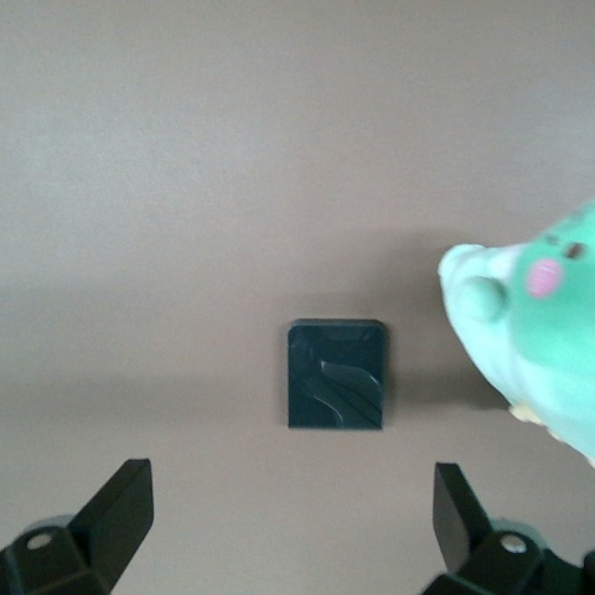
L/R of the green plush dinosaur w.r.t. gripper ... right
Gripper-view vertical move to the green plush dinosaur ... up
